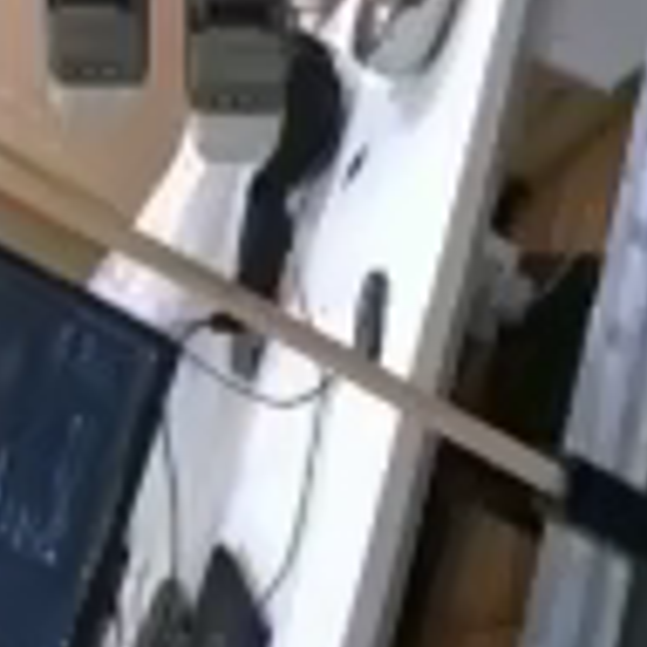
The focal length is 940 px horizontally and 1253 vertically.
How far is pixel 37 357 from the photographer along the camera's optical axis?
0.865 m

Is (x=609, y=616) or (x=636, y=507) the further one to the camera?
(x=609, y=616)

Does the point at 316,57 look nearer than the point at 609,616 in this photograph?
No

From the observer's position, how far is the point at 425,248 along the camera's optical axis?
63.4 cm

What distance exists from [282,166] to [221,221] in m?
0.116

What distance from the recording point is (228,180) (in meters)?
1.009

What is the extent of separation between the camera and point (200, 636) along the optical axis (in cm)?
77.6

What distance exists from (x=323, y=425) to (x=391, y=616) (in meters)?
0.137

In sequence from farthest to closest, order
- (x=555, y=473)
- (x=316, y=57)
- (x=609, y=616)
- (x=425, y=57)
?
(x=316, y=57)
(x=425, y=57)
(x=609, y=616)
(x=555, y=473)

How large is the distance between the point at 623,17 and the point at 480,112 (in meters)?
0.151

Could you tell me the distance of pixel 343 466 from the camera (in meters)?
0.645

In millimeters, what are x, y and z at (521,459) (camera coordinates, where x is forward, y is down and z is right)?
(211, 21, 41)

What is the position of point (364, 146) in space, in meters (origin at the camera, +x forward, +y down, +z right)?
(0.828, -0.118, 0.034)

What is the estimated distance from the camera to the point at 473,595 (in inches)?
71.07

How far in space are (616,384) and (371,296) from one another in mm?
390

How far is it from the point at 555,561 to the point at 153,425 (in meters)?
0.634

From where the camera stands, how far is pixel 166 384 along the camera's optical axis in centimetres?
88.4

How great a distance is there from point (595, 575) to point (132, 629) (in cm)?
86.9

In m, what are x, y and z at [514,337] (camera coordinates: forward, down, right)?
(1.047, 0.008, 0.199)

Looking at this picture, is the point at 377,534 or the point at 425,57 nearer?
the point at 377,534

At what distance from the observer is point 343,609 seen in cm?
57.8

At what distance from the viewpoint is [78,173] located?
234.2 centimetres

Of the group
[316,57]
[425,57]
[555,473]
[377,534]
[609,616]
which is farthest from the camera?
[316,57]
